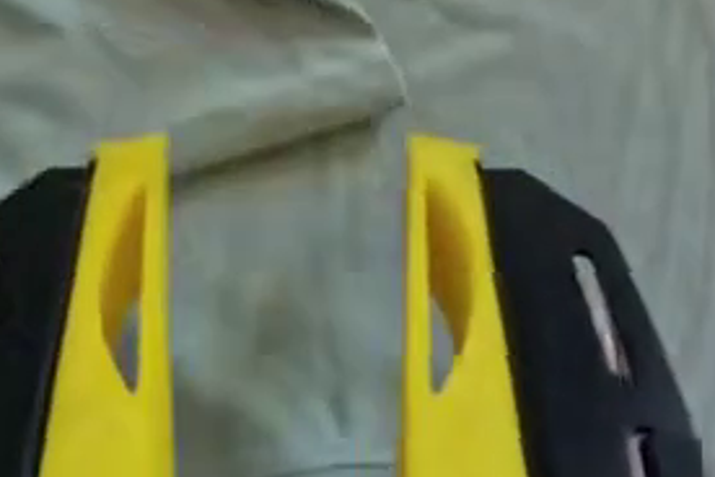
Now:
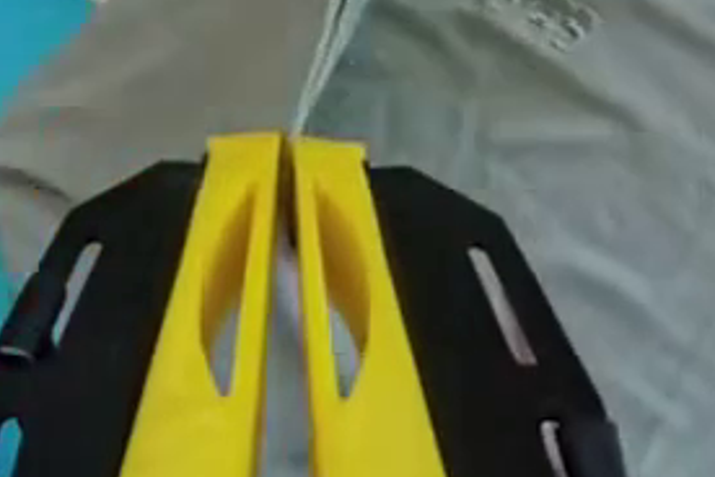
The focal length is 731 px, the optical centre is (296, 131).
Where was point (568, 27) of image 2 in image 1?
out of view
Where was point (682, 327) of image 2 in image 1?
[634, 251]
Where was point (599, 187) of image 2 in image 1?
[502, 113]
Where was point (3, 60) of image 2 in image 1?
out of view
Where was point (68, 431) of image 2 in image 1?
on the gripper
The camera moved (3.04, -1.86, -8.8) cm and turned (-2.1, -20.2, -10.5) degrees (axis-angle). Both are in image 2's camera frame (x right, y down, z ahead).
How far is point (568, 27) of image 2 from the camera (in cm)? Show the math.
In image 1: out of view, so can't triangulate
Depth ≈ 34.0 cm
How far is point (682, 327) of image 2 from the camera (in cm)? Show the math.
In image 1: (634, 251)
Lens distortion: too large to triangulate
Depth ≈ 29.1 cm
